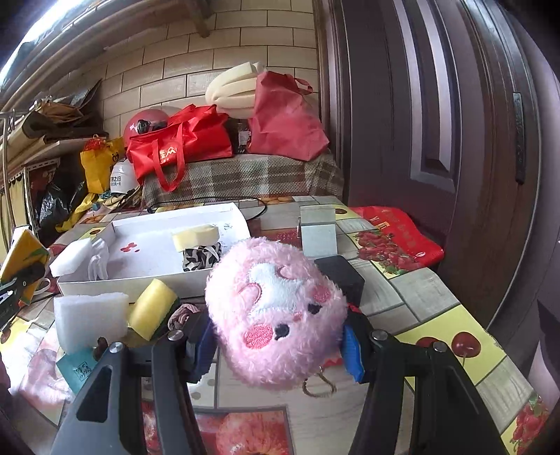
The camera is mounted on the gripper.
> For this image, is the grey stand @ <316, 234> less than 57 centimeters away from the camera?
yes
> Tell me the distance from the camera to the dark door @ <437, 122>. Report lengths in cm. Number only.
42.1
> What depth would a depth sensor at the camera report for the yellow sponge @ <194, 238>, in cm? Number only.
25.6
